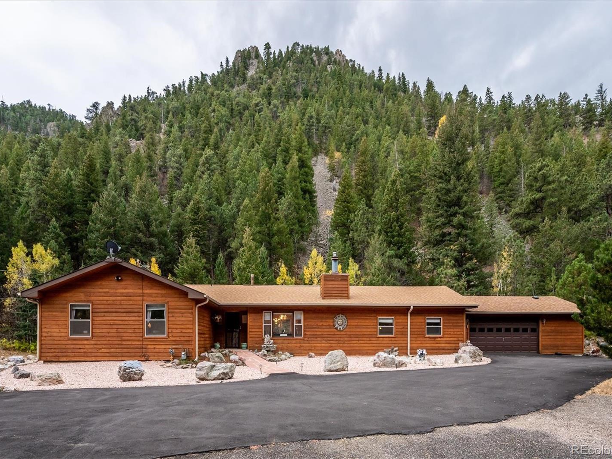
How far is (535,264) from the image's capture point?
34.3 m

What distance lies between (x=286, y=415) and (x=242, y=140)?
64.6 m

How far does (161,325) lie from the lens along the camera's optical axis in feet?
50.2

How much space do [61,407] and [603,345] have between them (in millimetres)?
14761

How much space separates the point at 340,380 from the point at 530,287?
2340 centimetres

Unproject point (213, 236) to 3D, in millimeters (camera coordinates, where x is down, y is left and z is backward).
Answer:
(691, 9645, -42427)

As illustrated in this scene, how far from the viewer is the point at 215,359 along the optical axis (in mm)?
14316

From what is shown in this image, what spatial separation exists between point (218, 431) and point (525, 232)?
137 ft

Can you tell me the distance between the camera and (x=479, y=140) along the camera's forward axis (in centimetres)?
7702

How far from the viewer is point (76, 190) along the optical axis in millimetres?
39298

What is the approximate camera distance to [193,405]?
8.34m

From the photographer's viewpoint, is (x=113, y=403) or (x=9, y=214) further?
(x=9, y=214)

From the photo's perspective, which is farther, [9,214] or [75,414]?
[9,214]

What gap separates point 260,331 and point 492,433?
39.4 ft

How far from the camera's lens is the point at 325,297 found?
728 inches

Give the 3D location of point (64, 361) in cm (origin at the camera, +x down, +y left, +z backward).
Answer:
(478, 875, -1469)

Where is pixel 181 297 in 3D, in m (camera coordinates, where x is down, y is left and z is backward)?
(2.59, 4.73, -15.46)

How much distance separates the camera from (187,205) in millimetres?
43135

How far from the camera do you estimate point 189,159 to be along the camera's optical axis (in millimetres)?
58533

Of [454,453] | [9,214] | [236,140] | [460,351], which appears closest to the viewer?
[454,453]

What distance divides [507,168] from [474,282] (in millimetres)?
27315

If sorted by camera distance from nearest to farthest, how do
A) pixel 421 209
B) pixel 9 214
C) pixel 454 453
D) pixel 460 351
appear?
1. pixel 454 453
2. pixel 460 351
3. pixel 9 214
4. pixel 421 209

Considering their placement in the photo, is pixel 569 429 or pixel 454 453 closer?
pixel 454 453
